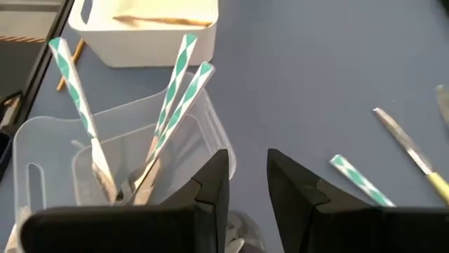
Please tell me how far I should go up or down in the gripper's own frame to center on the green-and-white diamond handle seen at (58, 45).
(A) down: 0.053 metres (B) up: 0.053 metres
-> B
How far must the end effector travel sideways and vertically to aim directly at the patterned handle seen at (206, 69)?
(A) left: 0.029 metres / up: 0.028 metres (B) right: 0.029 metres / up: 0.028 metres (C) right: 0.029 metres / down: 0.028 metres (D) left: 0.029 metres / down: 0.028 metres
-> A
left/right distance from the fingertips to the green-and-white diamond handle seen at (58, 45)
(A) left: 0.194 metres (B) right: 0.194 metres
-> A
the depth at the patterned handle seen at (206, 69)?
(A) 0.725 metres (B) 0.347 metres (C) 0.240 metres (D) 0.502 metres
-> C
